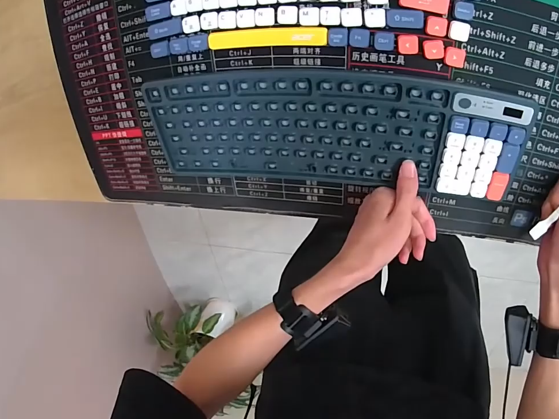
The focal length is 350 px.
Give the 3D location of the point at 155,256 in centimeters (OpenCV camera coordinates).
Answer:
(-74.5, 25.7, 200.0)

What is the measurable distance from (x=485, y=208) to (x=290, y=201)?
23.6 centimetres

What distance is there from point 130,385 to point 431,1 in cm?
43.8

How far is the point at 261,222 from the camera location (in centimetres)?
163.0

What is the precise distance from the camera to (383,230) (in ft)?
1.11

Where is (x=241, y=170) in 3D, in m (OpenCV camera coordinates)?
(-0.045, -0.046, 0.417)

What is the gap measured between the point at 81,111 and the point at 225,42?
250 mm

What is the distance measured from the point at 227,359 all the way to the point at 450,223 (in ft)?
0.99

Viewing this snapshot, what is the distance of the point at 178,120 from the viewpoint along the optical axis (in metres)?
0.38

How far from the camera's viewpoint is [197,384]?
0.34 meters

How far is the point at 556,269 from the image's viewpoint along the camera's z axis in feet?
0.89

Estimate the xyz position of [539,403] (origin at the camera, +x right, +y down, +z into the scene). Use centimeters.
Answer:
(29.0, 21.4, 27.1)

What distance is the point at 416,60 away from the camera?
0.28m

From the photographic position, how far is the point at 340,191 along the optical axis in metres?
0.41

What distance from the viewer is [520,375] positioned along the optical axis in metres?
0.31

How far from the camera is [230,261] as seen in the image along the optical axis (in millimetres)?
1894
